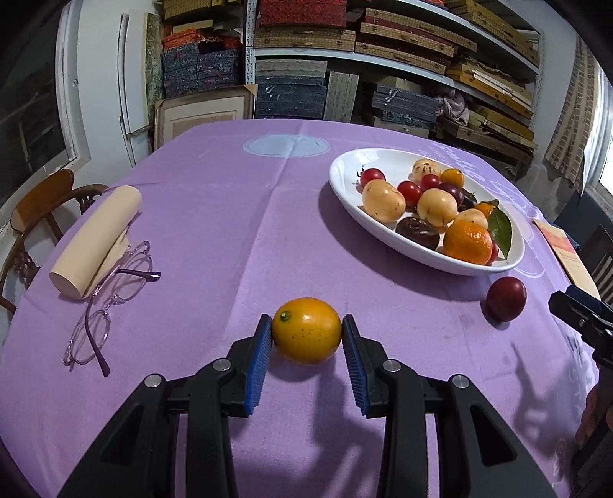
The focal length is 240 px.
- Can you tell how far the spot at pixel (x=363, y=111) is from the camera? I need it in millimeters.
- 1243 mm.
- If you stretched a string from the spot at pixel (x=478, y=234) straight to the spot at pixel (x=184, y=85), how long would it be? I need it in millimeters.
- 1651 mm.
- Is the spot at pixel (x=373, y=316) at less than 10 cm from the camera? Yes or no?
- No.
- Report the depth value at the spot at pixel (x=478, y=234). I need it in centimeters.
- 16.0 cm.
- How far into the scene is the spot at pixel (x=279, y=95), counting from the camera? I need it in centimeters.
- 107.4 cm.
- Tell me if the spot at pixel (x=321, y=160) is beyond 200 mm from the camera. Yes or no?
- Yes.
